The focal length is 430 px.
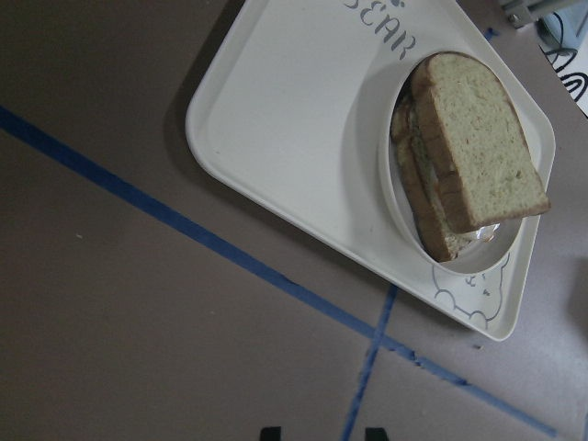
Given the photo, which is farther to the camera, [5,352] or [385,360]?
[385,360]

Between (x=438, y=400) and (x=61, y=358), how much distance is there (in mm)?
317

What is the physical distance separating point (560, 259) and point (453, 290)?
21.3 cm

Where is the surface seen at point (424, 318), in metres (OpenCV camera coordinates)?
(0.116, 0.085, 0.383)

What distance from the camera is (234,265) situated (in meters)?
0.284

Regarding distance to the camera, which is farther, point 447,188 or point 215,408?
point 447,188

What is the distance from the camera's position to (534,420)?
478 mm

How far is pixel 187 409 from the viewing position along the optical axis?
26.5cm

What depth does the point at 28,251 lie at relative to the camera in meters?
0.222

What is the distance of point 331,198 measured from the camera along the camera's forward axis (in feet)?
1.062

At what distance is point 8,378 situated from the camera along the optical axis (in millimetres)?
215

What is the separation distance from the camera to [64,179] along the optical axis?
0.761ft

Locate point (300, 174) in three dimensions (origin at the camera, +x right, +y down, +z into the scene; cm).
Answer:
(0.5, -3.5, 31.0)

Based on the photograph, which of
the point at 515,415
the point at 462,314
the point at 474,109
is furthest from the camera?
the point at 515,415

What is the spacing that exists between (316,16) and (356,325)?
0.783 ft

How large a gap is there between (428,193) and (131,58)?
238 mm

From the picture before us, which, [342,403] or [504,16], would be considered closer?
[342,403]

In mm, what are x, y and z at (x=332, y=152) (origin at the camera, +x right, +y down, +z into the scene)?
(29, -54, 326)

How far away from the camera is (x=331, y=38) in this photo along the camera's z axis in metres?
0.327

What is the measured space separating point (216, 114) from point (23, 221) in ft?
0.412

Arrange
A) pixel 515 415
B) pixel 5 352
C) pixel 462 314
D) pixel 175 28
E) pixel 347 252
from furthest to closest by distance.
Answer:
1. pixel 515 415
2. pixel 462 314
3. pixel 347 252
4. pixel 175 28
5. pixel 5 352

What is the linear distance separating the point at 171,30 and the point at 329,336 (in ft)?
0.781

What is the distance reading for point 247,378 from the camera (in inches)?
11.32
